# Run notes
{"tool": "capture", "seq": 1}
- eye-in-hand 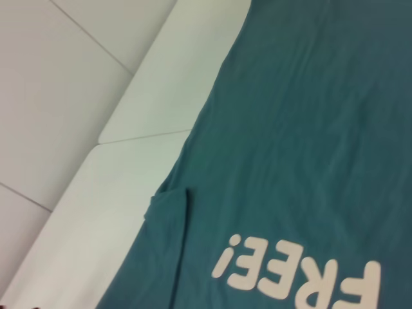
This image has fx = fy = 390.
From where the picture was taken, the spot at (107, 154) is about 0.785 meters away.
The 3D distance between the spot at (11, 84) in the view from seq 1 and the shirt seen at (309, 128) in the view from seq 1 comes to 0.629 meters.
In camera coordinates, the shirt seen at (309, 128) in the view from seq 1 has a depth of 0.439 meters.
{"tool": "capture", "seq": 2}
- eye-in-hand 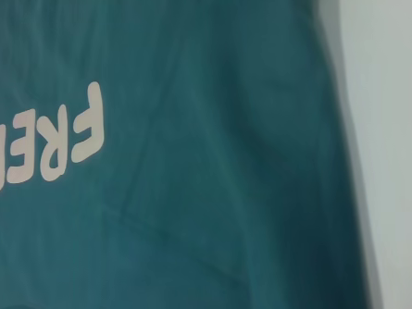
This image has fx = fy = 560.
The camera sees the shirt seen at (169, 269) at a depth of 0.285 meters.
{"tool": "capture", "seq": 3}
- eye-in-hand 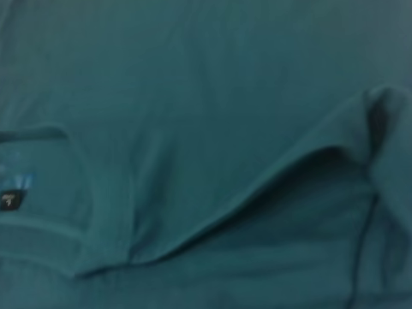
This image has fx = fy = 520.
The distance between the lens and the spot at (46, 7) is 0.459 meters.
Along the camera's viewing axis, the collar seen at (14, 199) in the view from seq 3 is 0.338 meters out.
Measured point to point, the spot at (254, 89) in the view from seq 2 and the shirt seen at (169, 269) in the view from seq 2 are 0.100 meters apart.
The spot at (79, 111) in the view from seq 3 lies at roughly 0.363 meters from the camera.
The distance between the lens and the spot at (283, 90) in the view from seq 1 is 0.511 meters.
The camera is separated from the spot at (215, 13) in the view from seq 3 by 0.364 meters.
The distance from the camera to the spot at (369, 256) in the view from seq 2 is 0.219 meters.
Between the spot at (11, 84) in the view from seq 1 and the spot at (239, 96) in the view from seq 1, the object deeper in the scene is the spot at (11, 84) in the view from seq 1.
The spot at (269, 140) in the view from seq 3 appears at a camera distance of 0.284 meters.
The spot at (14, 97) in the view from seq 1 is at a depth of 0.793 meters.
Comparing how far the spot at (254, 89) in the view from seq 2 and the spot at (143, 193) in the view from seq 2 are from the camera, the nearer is the spot at (254, 89) in the view from seq 2.
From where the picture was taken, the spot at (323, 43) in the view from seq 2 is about 0.250 meters away.
